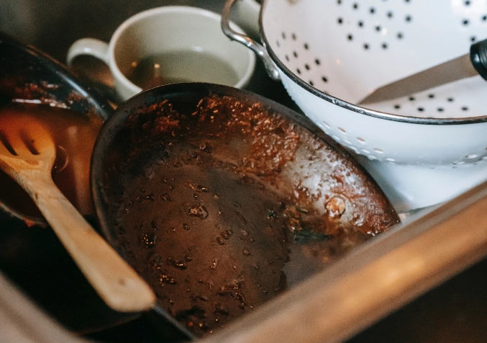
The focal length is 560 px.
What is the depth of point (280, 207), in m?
0.388
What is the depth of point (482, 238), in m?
0.272
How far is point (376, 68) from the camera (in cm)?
43.7
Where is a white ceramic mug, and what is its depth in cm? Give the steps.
Location: (172, 49)
Endpoints: (71, 46), (252, 53)
Apparent span = sqrt((252 - 71)^2 + (53 - 46)^2) = 181 px
Physical span ≈ 15.7 cm
Distance = focal length * physical span / apparent span = 560 * 15.7 / 181 = 48.6 cm
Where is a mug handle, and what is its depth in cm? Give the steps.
Location: (88, 50)
Endpoints: (67, 51), (107, 49)
Apparent span = sqrt((107 - 67)^2 + (51 - 49)^2) = 40 px
Physical span ≈ 3.2 cm
Distance = focal length * physical span / apparent span = 560 * 3.2 / 40 = 44.8 cm
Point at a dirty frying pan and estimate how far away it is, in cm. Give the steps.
Location: (226, 198)
Endpoints: (93, 172), (386, 228)
Apparent span = sqrt((386 - 93)^2 + (228 - 172)^2) = 298 px
Physical span ≈ 19.9 cm
Distance = focal length * physical span / apparent span = 560 * 19.9 / 298 = 37.4 cm
